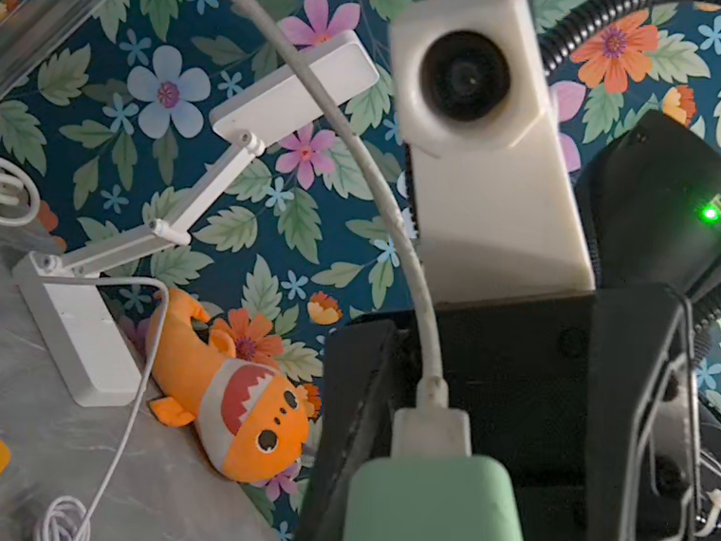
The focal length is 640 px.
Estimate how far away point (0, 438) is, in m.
0.466
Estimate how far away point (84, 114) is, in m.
0.679
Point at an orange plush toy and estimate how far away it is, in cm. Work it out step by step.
Pixel: (244, 405)
Edges: (158, 343), (293, 462)
Apparent size = √((293 − 158)² + (462 − 343)²) = 180 px
Real size ≈ 17.8 cm
Depth = focal length × real size / apparent size = 640 × 17.8 / 180 = 63.3 cm
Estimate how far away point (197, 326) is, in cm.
72.3
